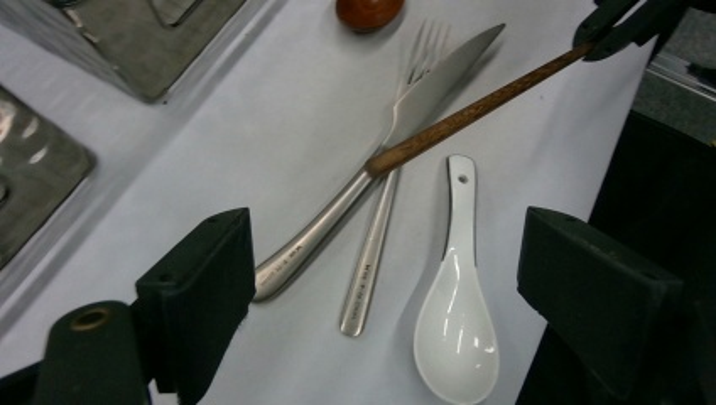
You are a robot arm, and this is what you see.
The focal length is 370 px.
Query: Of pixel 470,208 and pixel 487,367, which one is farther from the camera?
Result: pixel 470,208
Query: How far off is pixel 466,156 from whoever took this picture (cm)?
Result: 22.8
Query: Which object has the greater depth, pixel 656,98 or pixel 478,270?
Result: pixel 656,98
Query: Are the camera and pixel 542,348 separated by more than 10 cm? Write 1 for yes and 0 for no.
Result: 1
